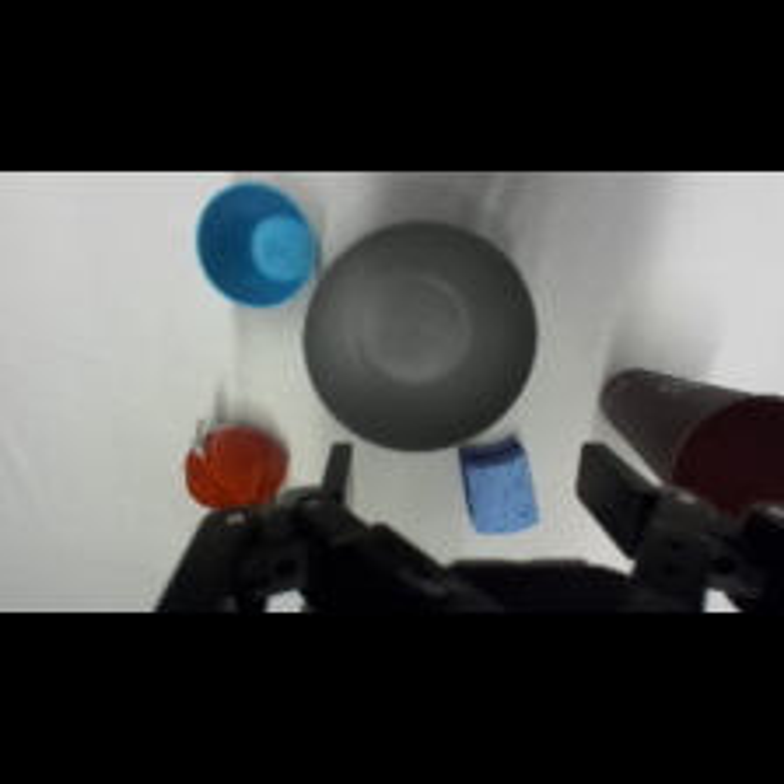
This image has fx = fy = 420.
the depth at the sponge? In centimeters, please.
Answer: ~37.8 centimetres
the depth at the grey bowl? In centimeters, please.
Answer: ~37.9 centimetres
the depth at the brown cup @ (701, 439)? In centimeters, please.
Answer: ~33.6 centimetres
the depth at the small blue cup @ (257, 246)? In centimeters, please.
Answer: ~36.2 centimetres
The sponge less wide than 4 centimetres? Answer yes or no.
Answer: no
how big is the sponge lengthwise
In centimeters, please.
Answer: ~8.0 centimetres
